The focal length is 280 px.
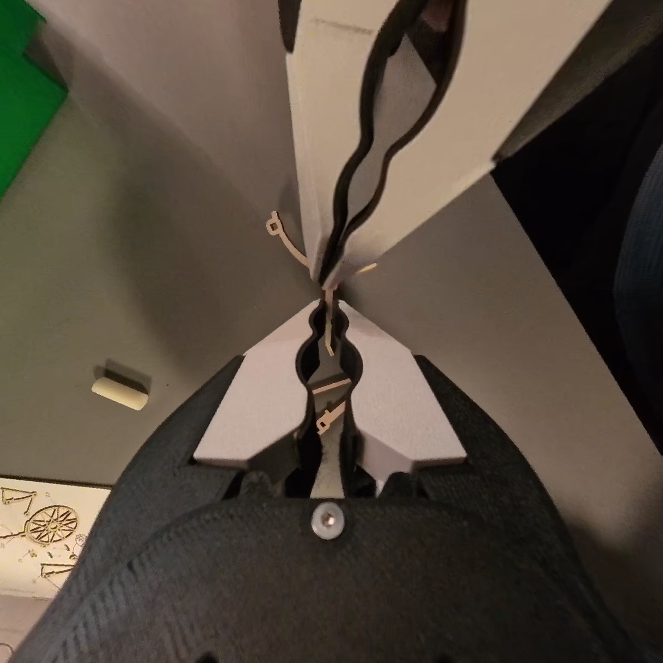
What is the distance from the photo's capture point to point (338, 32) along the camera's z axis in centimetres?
6.4

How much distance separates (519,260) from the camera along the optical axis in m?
0.149

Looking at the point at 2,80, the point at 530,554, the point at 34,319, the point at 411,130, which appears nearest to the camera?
the point at 530,554

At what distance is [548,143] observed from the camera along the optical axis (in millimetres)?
234

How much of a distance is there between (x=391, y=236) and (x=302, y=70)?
4.7 centimetres

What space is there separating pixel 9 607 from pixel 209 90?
34.4 cm

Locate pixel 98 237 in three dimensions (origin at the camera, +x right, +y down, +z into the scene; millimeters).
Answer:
(-129, -52, 154)

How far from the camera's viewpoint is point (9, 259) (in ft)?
0.514

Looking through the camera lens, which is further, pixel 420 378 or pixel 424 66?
pixel 424 66

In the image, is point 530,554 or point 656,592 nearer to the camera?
point 530,554

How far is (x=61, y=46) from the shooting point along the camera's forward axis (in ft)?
0.461

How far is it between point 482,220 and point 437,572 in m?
0.155

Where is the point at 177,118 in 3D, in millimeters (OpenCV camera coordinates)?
(-80, -110, 144)

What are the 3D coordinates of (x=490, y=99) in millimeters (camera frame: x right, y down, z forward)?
(37, -53, 64)

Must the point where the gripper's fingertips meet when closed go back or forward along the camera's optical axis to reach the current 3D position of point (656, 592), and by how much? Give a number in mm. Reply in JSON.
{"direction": "forward", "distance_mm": 22}

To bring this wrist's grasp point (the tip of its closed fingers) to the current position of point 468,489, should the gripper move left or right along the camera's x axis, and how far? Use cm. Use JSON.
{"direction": "right", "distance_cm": 2.9}

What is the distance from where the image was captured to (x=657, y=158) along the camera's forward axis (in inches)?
7.94

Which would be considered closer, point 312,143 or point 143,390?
point 312,143

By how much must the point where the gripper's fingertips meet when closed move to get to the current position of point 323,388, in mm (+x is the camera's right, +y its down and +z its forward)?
(-5, 48, 7)

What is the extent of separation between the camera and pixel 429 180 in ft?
0.250

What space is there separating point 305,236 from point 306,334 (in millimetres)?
36

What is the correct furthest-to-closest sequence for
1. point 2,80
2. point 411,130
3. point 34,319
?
point 34,319 > point 2,80 > point 411,130

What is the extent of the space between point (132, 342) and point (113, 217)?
70mm

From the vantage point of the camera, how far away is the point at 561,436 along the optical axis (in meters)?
0.162

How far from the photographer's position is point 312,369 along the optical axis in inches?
4.22

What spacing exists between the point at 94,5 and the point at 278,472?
0.232 metres

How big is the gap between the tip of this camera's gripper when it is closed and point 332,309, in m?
0.013
